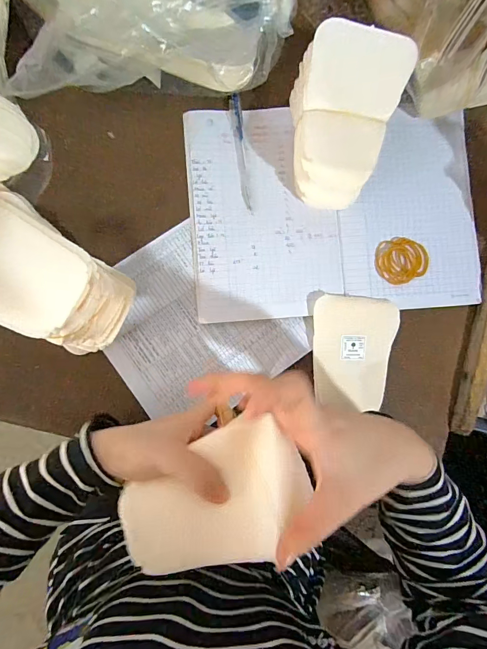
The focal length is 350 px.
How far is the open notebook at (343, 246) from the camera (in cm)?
41.5
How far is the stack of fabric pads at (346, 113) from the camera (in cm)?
37.1
